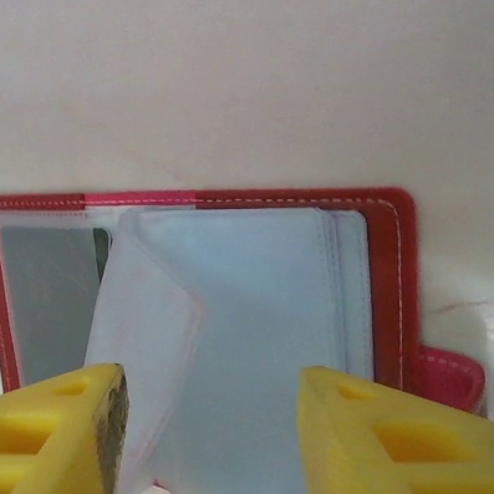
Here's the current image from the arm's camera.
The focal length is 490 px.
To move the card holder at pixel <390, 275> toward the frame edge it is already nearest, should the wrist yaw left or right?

left

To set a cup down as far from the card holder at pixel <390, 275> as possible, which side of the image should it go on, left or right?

left

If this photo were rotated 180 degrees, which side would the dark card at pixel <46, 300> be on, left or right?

right

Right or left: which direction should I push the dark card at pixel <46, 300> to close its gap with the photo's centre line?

right

